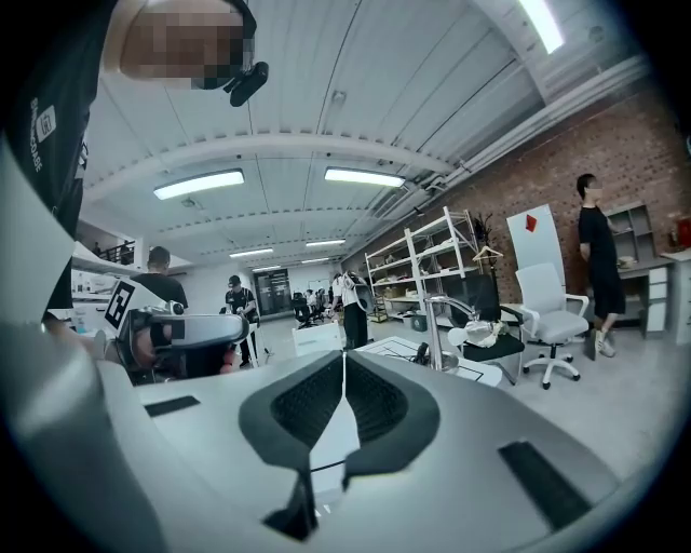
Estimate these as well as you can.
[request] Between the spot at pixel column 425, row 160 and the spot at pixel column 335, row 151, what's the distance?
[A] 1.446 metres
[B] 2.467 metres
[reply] A
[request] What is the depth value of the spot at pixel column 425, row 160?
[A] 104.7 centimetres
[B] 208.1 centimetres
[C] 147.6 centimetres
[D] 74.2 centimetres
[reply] B
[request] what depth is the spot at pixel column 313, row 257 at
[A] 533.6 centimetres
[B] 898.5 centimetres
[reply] A
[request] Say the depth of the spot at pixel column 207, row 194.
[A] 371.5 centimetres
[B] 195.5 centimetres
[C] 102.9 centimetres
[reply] B
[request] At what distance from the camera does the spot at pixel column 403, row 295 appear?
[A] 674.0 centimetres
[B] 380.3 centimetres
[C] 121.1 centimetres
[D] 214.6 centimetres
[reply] B
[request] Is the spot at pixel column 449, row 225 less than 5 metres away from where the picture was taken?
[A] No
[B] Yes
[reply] B
